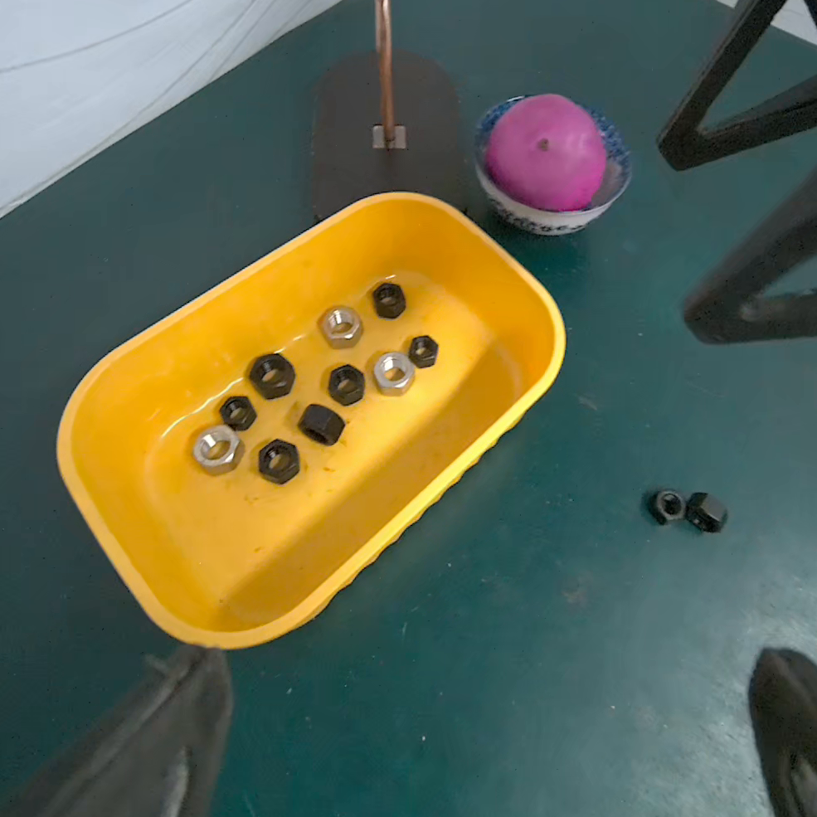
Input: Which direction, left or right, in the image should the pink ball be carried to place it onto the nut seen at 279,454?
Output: Left
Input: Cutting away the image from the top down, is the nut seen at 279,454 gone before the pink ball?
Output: No
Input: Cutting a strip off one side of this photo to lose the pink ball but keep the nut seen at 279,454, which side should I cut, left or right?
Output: Right
